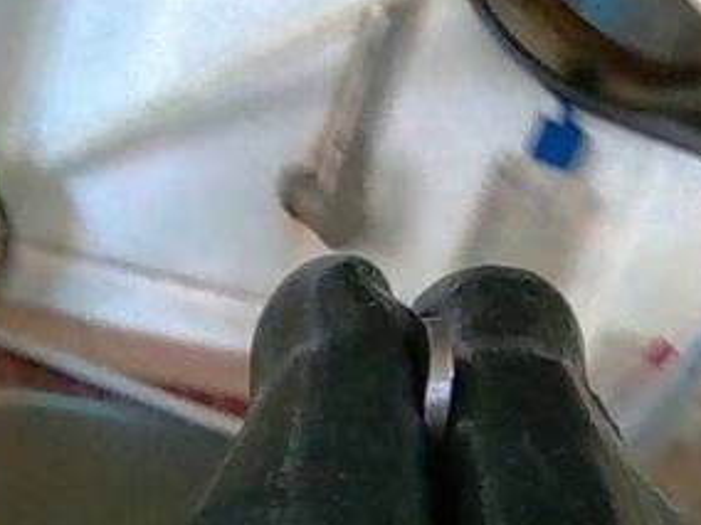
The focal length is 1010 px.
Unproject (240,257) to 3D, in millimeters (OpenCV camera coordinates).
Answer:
(-68, -3, 604)

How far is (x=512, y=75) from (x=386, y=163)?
0.098 meters

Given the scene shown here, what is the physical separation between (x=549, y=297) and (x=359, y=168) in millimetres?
450

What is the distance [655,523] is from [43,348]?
47.8cm

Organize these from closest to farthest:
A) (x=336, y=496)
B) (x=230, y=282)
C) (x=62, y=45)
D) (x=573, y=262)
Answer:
1. (x=336, y=496)
2. (x=62, y=45)
3. (x=230, y=282)
4. (x=573, y=262)

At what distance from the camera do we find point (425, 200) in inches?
24.89

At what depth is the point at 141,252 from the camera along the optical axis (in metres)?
0.584

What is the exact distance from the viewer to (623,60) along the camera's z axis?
582 mm

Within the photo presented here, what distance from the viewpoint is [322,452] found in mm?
68

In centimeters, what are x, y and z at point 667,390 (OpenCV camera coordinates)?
(20.2, 8.2, 63.5)

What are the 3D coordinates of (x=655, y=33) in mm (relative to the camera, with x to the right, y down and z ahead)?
(172, -130, 564)

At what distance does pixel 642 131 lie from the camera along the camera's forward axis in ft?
2.197

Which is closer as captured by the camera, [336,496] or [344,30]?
[336,496]

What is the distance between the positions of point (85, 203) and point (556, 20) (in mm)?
288

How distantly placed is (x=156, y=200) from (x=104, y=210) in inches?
1.19

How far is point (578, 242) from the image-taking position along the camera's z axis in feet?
2.233

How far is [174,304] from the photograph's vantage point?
0.600 m

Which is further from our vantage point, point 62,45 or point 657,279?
point 657,279

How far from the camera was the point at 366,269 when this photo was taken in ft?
0.333

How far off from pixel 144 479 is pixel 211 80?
0.226 m

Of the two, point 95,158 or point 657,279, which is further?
point 657,279

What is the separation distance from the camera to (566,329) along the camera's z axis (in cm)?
9.5

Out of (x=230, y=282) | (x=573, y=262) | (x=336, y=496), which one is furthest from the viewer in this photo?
(x=573, y=262)
